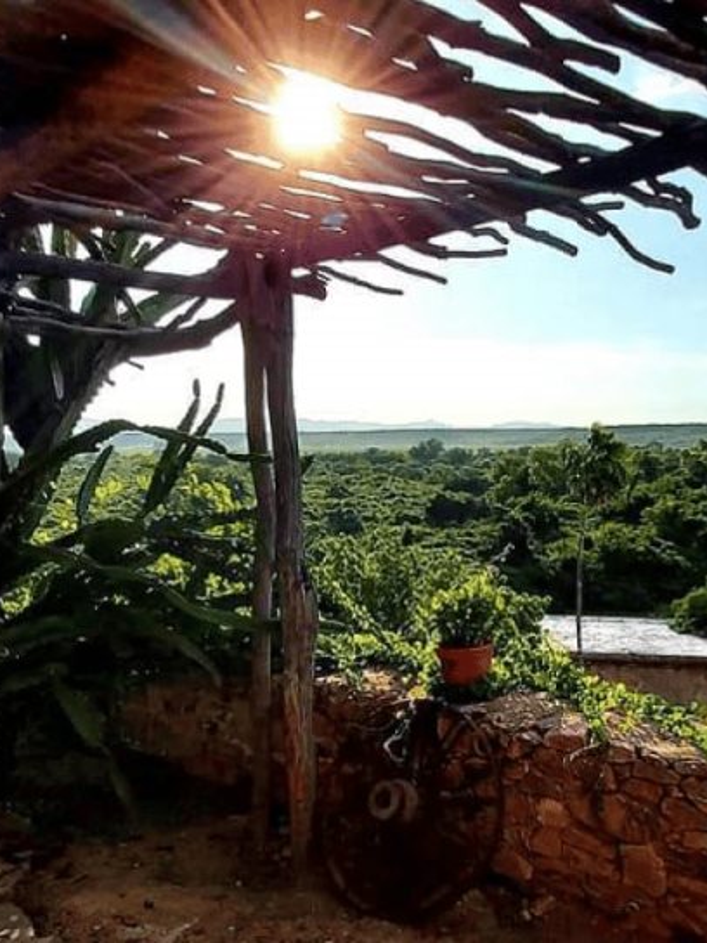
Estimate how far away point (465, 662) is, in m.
2.756
